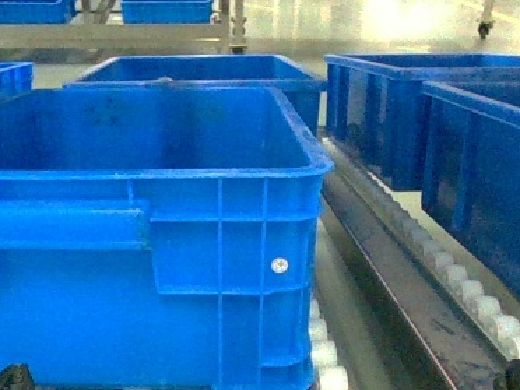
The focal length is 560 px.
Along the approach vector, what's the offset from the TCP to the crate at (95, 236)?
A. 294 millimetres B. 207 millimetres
B.
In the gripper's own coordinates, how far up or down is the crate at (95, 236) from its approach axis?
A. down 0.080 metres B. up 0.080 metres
A.
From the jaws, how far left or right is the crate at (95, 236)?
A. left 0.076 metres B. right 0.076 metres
A.
